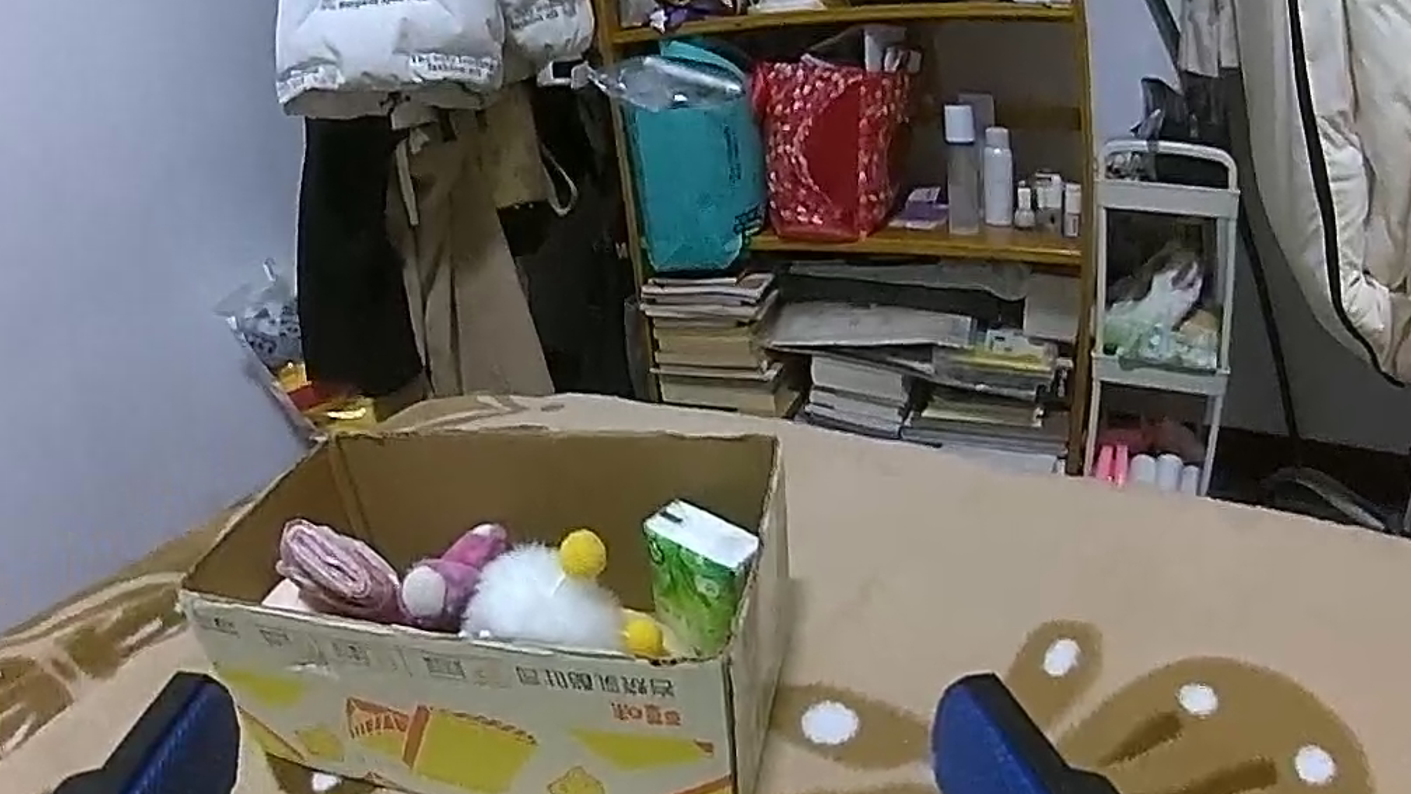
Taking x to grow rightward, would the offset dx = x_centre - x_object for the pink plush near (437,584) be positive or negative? Positive.
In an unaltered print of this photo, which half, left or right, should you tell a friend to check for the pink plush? Left.
